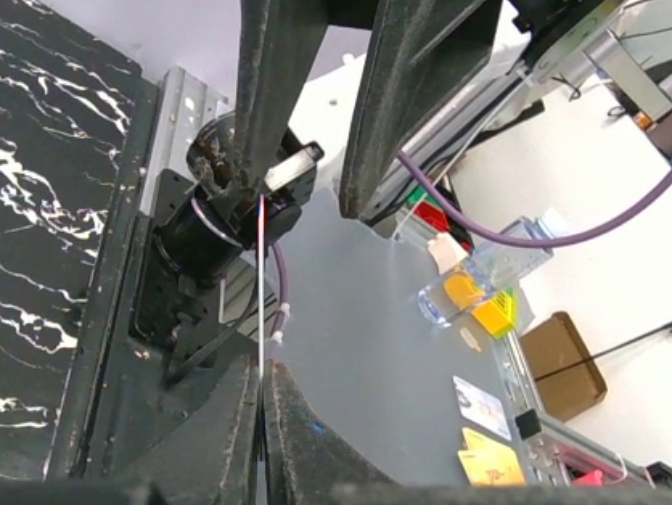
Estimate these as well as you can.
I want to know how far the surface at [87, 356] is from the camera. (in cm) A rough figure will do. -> 39 cm
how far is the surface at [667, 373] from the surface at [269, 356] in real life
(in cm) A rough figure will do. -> 225 cm
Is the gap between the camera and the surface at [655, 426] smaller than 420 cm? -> yes
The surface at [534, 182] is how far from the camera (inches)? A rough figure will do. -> 118 in
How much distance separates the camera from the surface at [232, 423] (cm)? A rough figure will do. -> 10 cm
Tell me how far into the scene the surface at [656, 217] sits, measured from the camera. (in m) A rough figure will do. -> 2.60 m
